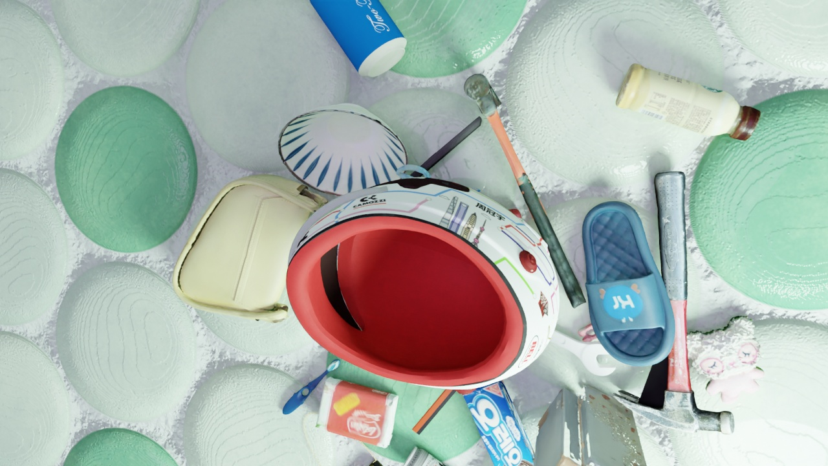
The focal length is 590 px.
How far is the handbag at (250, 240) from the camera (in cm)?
87.7
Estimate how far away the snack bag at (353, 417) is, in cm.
88.8
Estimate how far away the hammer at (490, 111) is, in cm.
77.3
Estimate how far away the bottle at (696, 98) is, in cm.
73.7
